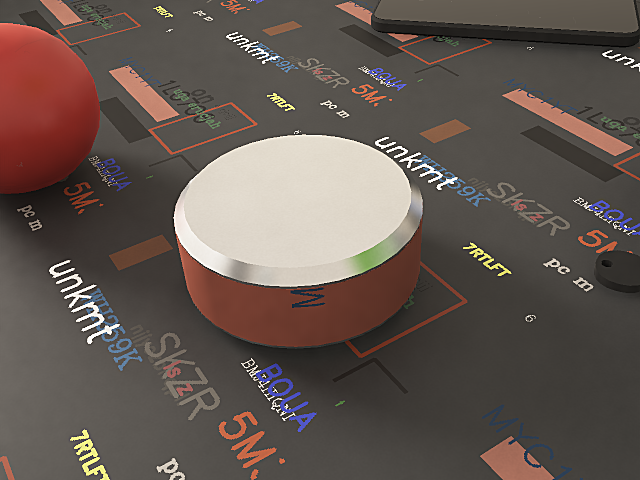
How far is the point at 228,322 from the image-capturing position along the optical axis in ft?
0.781

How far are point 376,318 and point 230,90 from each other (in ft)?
0.630

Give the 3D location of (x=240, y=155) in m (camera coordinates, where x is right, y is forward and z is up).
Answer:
(-0.029, 0.270, 0.031)

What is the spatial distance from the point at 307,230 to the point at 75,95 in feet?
0.409

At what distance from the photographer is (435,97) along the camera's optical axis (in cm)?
37.0

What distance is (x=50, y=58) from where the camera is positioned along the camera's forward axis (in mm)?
290

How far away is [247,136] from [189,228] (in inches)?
4.75

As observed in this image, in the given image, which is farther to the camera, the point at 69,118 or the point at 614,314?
the point at 69,118

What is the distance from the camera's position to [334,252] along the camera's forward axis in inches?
8.83

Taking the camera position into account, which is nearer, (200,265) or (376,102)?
(200,265)

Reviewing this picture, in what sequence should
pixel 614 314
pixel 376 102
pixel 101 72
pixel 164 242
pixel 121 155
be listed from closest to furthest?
pixel 614 314
pixel 164 242
pixel 121 155
pixel 376 102
pixel 101 72

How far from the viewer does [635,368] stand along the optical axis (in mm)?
229

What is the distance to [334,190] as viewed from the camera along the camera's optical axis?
0.250 metres

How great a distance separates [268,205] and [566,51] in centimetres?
23.9

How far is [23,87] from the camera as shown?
278 millimetres

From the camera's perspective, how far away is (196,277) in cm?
23.8

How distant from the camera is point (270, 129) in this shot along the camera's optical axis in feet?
1.158

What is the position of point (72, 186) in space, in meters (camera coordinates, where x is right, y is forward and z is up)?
(-0.109, 0.322, 0.023)

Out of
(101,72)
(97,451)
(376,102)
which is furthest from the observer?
(101,72)

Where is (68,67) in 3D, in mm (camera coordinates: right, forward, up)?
(-101, 295, 69)

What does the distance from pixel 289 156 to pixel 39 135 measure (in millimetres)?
99

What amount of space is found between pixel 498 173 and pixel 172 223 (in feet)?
0.457
